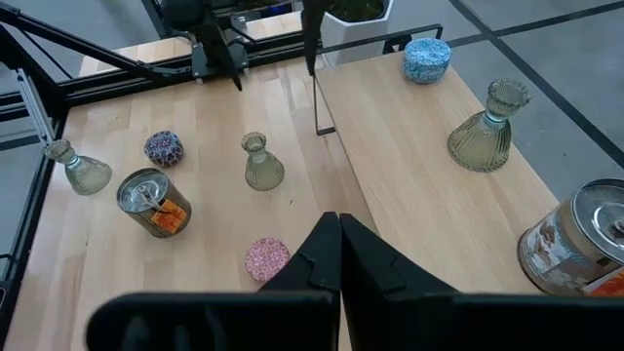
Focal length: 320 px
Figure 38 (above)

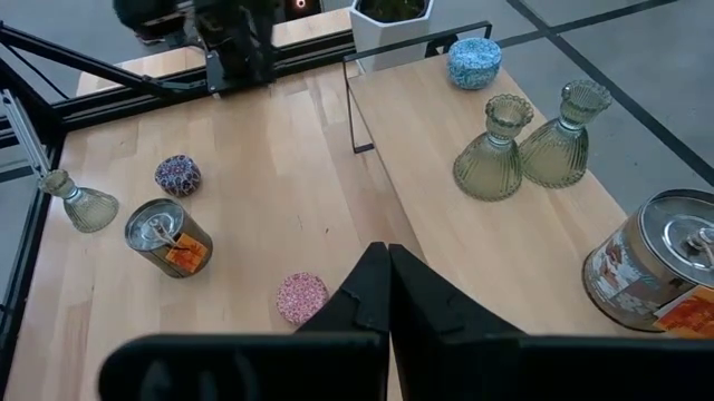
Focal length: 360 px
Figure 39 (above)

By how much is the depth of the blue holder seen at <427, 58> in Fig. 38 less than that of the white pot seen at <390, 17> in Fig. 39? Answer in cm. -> 15.9
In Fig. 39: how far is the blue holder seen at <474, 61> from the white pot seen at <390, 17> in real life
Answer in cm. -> 21.9
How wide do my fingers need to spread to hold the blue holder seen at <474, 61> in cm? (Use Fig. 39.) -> 5.9
